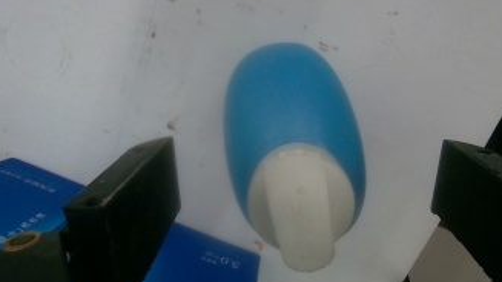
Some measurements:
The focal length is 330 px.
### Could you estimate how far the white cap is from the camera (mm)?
The depth is 92 mm.

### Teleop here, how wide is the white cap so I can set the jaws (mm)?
Probably around 32 mm.

